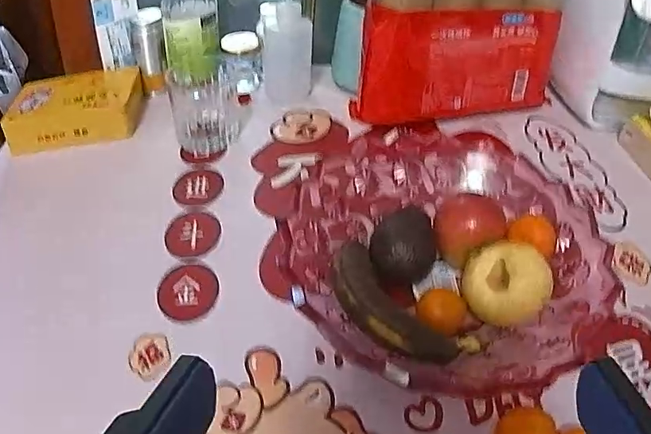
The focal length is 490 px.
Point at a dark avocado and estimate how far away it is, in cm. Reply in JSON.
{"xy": [403, 245], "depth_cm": 39.0}
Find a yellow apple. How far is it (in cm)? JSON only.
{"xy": [505, 278], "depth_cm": 36.8}
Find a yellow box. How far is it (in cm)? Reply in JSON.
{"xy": [85, 108], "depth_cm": 48.4}
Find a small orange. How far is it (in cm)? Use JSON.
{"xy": [536, 231], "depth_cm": 40.2}
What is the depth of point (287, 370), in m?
0.352
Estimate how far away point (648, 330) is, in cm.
41.7
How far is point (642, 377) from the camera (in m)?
0.378
